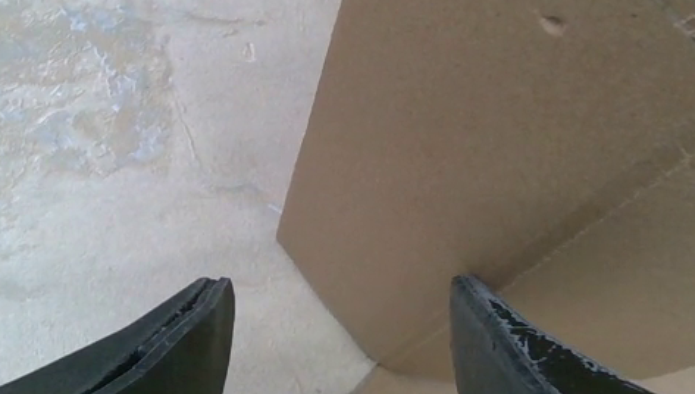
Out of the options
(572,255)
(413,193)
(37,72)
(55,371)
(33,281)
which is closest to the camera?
(55,371)

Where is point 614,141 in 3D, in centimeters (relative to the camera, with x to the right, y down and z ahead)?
(4.2, -0.9, 9.6)

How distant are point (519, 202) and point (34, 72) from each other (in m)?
0.203

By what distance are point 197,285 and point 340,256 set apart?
77 millimetres

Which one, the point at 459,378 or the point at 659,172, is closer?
the point at 659,172

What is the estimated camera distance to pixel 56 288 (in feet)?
0.717

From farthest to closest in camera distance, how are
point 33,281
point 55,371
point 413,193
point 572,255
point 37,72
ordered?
point 37,72, point 33,281, point 413,193, point 572,255, point 55,371

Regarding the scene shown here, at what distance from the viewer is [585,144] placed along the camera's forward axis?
10.1 cm

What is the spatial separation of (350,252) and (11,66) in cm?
15.4

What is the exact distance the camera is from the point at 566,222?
116 millimetres

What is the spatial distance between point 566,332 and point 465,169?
0.200 feet

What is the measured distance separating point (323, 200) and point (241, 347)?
0.227ft

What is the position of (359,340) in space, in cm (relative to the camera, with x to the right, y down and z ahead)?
(0.4, 5.2, 23.2)

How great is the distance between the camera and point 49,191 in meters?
0.230

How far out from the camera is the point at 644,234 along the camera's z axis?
0.111 metres

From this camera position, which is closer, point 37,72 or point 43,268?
point 43,268

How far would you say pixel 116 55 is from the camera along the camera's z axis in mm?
257

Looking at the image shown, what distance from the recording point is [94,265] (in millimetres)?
224

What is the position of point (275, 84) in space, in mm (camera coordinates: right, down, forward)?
(-30, -48, 270)

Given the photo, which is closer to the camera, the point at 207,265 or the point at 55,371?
the point at 55,371

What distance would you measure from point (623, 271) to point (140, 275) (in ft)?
0.540

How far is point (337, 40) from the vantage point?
0.462ft

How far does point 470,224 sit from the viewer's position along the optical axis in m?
0.138
